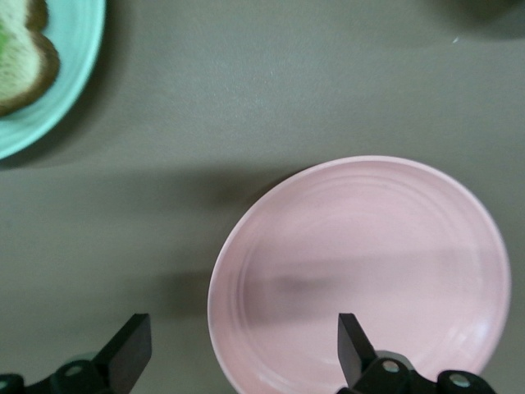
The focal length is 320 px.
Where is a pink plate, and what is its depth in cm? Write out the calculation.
Pixel: (378, 238)
Opposite edges: (209, 293), (505, 253)
Apparent size = sqrt((505 - 209)**2 + (293 - 253)**2) = 299 px
Actual size ~ 19.2 cm
Depth = focal length * actual size / apparent size = 320 * 19.2 / 299 = 20.5 cm
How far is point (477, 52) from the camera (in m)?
0.204
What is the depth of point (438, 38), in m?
0.201
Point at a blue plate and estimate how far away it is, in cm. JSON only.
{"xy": [75, 28], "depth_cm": 17.7}
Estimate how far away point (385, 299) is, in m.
0.229
